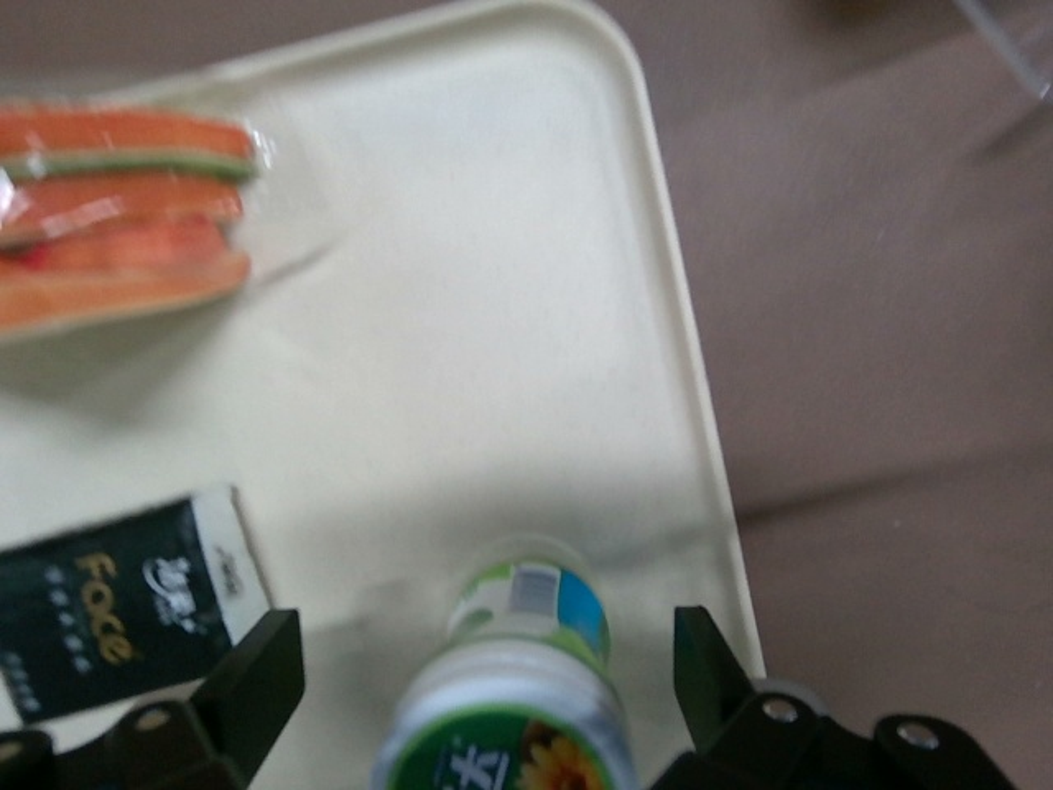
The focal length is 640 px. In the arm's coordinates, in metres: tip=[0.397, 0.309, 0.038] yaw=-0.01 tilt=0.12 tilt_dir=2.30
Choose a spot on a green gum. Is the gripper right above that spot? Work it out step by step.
Green gum: at (517, 683)
Going straight down, the gripper lands at: (494, 613)
Offset right in the image ≈ 0.010 m
Offset up in the image ≈ -0.001 m
Image right, in the arm's axes = (cos(yaw), sin(yaw)) = (cos(-0.01), sin(-0.01)) = (1.000, -0.010)
Image up, in the arm's axes = (-sin(yaw), cos(yaw)) = (0.010, 1.000)
Move = offset right × image right + offset up × image up = 0.010 × (1.000, -0.010) + (-0.001) × (0.010, 1.000) = (0.010, -0.001) m
Goal = tip + move = (0.397, 0.309) + (0.010, -0.001) = (0.407, 0.308) m
Length of the move = √(0.010² + (-0.001)²) = 0.010 m
Lined up (within 0.02 m)? 0.010 < 0.02, so yes
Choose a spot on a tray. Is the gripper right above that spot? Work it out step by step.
Tray: at (494, 295)
Going straight down, the gripper lands at: (494, 613)
Offset right in the image ≈ -0.005 m
Offset up in the image ≈ 0.083 m
Image right, in the arm's axes = (cos(yaw), sin(yaw)) = (cos(-0.01), sin(-0.01)) = (1.000, -0.010)
Image up, in the arm's axes = (-sin(yaw), cos(yaw)) = (0.010, 1.000)
Move = offset right × image right + offset up × image up = -0.005 × (1.000, -0.010) + 0.083 × (0.010, 1.000) = (-0.004, 0.083) m
Goal = tip + move = (0.397, 0.309) + (-0.004, 0.083) = (0.393, 0.392) m
Length of the move = √((-0.004)² + 0.083²) = 0.083 m
Lined up (within 0.02 m)? 0.083 ≥ 0.02, so no
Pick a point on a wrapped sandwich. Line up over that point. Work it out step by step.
Wrapped sandwich: at (122, 214)
Going straight down, the gripper lands at: (494, 613)
Offset right in the image ≈ -0.093 m
Offset up in the image ≈ 0.101 m
Image right, in the arm's axes = (cos(yaw), sin(yaw)) = (cos(-0.01), sin(-0.01)) = (1.000, -0.010)
Image up, in the arm's axes = (-sin(yaw), cos(yaw)) = (0.010, 1.000)
Move = offset right × image right + offset up × image up = -0.093 × (1.000, -0.010) + 0.101 × (0.010, 1.000) = (-0.092, 0.102) m
Goal = tip + move = (0.397, 0.309) + (-0.092, 0.102) = (0.305, 0.411) m
Length of the move = √((-0.092)² + 0.102²) = 0.137 m
Lined up already (within 0.02 m)? 0.137 ≥ 0.02, so no
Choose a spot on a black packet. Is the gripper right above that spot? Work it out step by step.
Black packet: at (122, 603)
Going straight down, the gripper lands at: (494, 613)
Offset right in the image ≈ -0.110 m
Offset up in the image ≈ -0.005 m
Image right, in the arm's axes = (cos(yaw), sin(yaw)) = (cos(-0.01), sin(-0.01)) = (1.000, -0.010)
Image up, in the arm's axes = (-sin(yaw), cos(yaw)) = (0.010, 1.000)
Move = offset right × image right + offset up × image up = -0.110 × (1.000, -0.010) + (-0.005) × (0.010, 1.000) = (-0.110, -0.004) m
Goal = tip + move = (0.397, 0.309) + (-0.110, -0.004) = (0.287, 0.305) m
Length of the move = √((-0.110)² + (-0.004)²) = 0.110 m
Lined up (within 0.02 m)? 0.110 ≥ 0.02, so no
